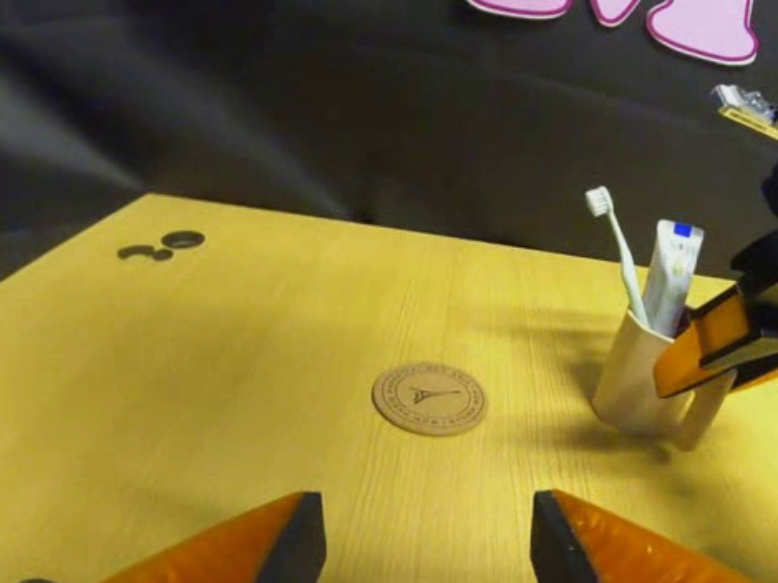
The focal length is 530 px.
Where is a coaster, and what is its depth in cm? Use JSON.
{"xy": [430, 399], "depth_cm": 39.2}
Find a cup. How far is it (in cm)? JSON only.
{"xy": [632, 394], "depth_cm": 37.5}
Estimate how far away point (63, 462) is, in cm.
25.9
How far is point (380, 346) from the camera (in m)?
0.456
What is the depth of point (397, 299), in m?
0.541
